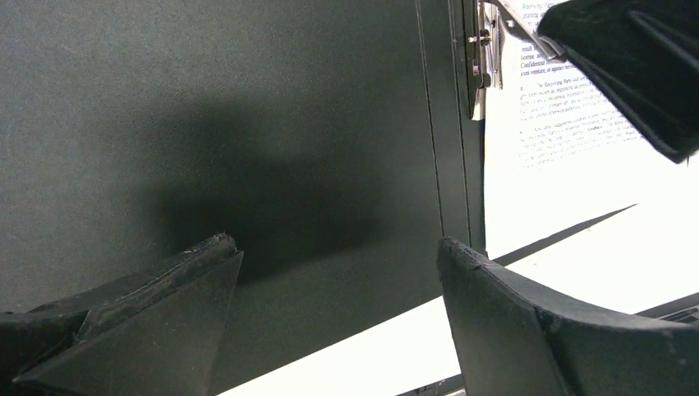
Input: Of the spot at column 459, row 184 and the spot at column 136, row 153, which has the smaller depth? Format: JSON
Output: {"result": "spot at column 136, row 153"}
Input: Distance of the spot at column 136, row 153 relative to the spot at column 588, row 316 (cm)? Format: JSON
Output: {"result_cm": 15.6}
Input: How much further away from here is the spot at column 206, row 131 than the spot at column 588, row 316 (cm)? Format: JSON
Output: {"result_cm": 8.2}
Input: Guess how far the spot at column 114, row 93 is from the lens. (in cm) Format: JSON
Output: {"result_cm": 13.4}
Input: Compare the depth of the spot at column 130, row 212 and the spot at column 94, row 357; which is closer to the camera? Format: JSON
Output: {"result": "spot at column 94, row 357"}
